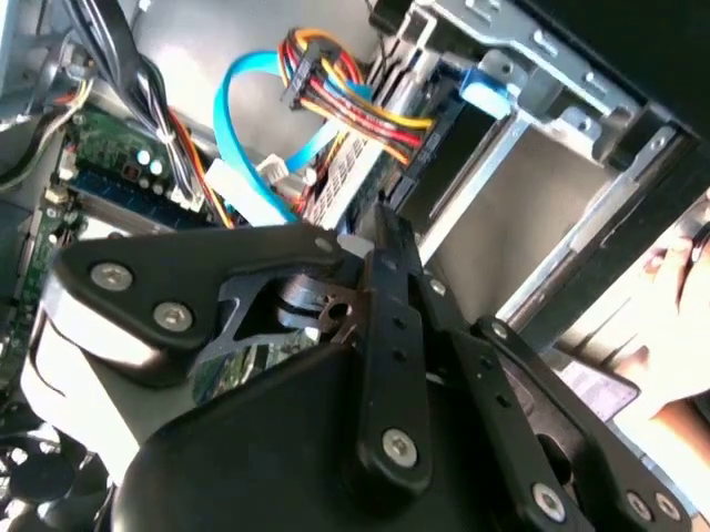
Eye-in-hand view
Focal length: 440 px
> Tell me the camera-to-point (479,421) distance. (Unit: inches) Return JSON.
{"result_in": 3.1}
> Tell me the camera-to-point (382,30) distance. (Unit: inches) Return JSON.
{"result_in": 4.9}
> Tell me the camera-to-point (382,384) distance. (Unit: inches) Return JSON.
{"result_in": 2.9}
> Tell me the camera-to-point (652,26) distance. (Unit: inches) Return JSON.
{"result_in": 4.9}
